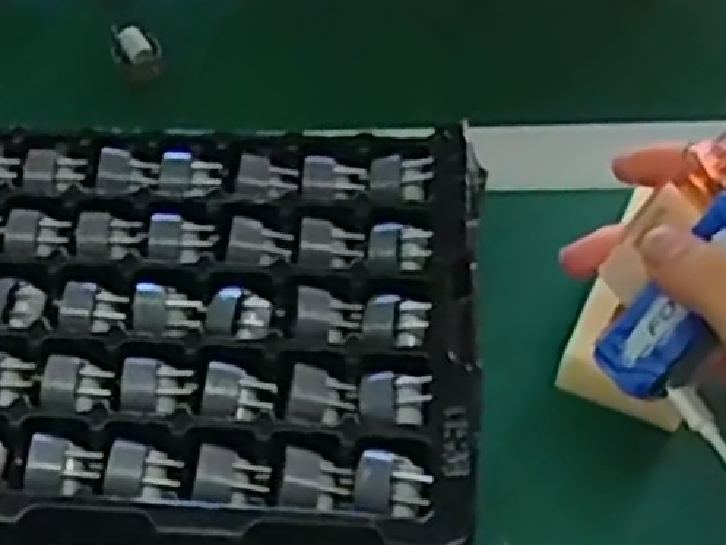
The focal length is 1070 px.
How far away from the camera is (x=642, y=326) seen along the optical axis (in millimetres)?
383

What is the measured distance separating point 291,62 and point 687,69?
46.3 centimetres

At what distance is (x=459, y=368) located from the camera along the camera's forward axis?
423mm

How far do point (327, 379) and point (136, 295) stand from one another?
9.0 centimetres

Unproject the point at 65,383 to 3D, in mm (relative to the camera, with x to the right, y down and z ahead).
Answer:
(-121, 45, 423)

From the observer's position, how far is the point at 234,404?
0.423m

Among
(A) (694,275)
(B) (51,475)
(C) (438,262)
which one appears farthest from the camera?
(C) (438,262)

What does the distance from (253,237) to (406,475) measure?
13.3cm

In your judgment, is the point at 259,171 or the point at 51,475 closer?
the point at 51,475

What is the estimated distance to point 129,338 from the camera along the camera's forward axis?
435 millimetres

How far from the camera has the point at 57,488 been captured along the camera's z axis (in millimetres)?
399

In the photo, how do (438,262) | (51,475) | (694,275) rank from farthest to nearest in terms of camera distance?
(438,262) → (51,475) → (694,275)

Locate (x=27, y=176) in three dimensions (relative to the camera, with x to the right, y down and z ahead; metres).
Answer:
(-0.157, -0.045, 0.489)

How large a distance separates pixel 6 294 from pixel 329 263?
0.140 m

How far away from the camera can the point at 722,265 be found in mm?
345

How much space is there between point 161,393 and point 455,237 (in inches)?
5.49

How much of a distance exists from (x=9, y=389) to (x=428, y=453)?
0.171 metres

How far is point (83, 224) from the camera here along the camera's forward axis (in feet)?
1.548

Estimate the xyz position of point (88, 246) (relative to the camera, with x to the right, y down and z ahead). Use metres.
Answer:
(-0.123, -0.012, 0.467)

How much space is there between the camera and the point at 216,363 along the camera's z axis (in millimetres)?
432

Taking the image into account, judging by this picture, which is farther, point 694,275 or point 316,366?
point 316,366

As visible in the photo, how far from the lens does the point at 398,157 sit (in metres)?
0.494

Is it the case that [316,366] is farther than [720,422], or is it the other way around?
[316,366]
